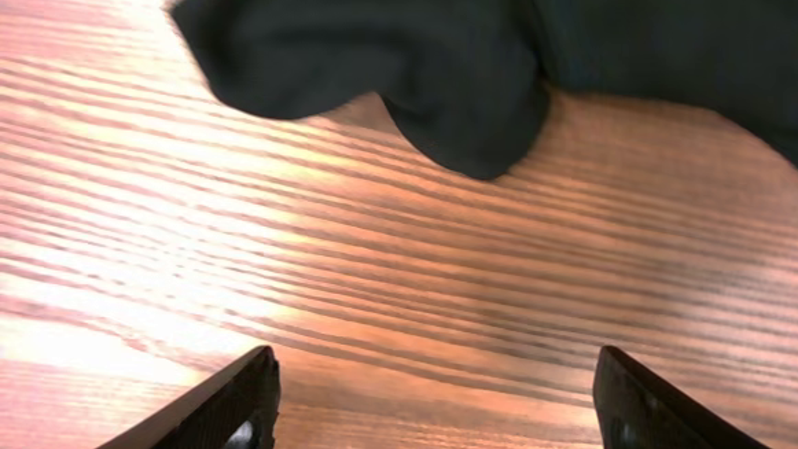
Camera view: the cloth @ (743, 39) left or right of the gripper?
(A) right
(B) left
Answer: A
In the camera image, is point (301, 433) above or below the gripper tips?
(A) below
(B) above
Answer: A
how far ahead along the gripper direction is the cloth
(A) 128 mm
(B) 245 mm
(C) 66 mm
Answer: A
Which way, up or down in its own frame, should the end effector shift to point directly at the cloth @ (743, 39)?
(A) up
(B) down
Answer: A
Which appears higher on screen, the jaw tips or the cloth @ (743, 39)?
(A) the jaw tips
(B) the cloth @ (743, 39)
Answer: B
